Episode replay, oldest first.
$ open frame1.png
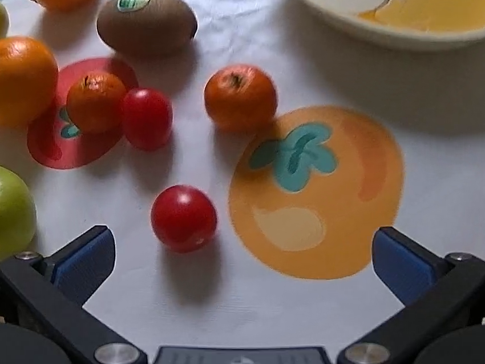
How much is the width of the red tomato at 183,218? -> 3.1 cm.
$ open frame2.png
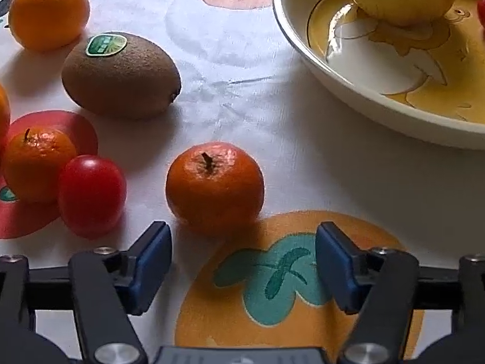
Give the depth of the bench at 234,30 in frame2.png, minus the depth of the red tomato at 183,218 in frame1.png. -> 7.7 cm.
